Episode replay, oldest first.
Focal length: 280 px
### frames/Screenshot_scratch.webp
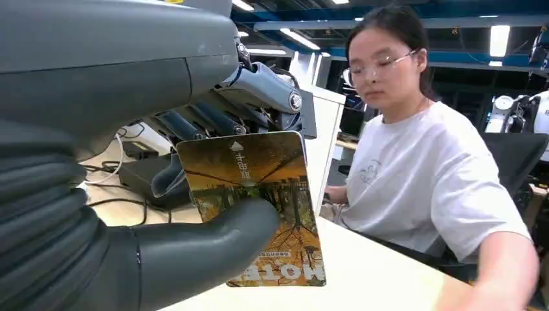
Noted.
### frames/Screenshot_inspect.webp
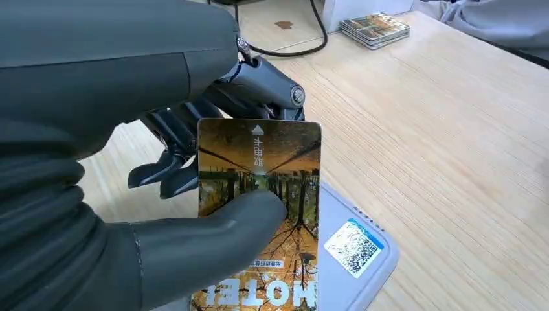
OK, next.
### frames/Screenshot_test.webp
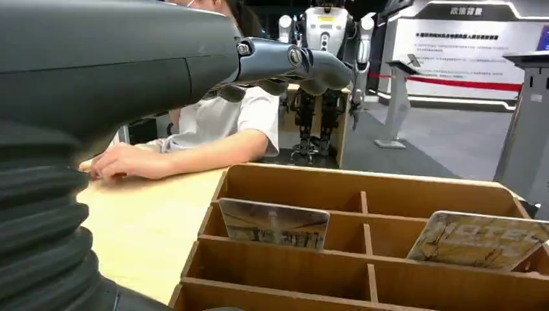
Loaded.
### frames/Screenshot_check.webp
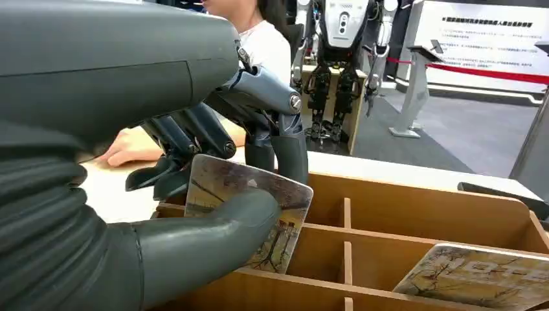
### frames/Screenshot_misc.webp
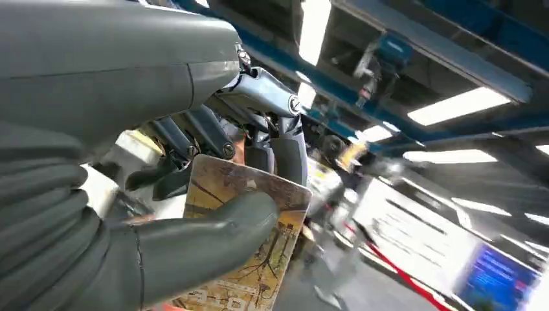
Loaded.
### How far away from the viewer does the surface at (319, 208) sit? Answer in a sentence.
It's 2.004 meters away.

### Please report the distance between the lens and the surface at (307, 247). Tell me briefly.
Looks like 2.126 meters.

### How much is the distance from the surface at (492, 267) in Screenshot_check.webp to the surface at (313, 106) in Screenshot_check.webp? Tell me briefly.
2.037 meters or so.

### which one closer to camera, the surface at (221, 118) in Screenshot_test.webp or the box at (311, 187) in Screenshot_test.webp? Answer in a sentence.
That's the box at (311, 187) in Screenshot_test.webp.

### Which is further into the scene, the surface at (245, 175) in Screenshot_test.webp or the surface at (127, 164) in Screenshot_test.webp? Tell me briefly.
Probably the surface at (127, 164) in Screenshot_test.webp.

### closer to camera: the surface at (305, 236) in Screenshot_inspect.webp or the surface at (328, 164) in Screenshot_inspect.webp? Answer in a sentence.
The surface at (305, 236) in Screenshot_inspect.webp is the nearer one.

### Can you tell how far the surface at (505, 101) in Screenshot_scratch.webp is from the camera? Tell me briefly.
Around 1.560 meters.

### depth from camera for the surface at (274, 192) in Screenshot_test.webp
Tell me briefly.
Roughly 0.186 meters from the viewpoint.

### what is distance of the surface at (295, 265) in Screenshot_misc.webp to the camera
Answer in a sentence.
The surface at (295, 265) in Screenshot_misc.webp sits about 2.154 meters away.

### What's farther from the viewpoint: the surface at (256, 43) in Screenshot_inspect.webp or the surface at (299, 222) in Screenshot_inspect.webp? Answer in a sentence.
It's the surface at (256, 43) in Screenshot_inspect.webp.

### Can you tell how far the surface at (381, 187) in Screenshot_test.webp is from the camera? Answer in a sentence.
It's about 0.174 meters away.

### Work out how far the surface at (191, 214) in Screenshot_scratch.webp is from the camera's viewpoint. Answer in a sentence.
That's 0.475 meters.

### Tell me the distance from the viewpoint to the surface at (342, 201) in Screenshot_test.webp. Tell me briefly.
Looks like 0.181 meters.

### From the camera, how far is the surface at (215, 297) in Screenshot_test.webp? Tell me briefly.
Approximately 0.130 meters.

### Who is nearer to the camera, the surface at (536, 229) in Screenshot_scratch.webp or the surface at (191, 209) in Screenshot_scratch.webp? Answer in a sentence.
The surface at (191, 209) in Screenshot_scratch.webp is nearer.

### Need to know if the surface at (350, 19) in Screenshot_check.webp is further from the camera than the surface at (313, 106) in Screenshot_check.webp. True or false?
false

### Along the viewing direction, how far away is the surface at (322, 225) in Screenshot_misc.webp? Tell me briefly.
Depth: 2.080 meters.

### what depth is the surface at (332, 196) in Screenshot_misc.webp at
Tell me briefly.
Around 1.998 meters.

